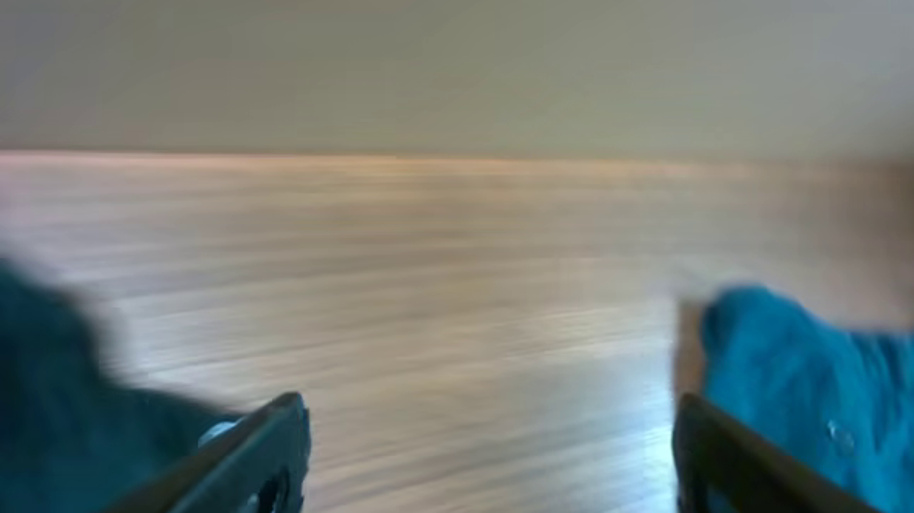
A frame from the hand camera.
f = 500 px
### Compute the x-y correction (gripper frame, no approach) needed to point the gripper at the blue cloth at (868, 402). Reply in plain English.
It's 28.6 centimeters to the right and 20.8 centimeters down in the gripper's frame.

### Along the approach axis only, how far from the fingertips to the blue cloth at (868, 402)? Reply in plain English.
Close to 21.8 centimeters.

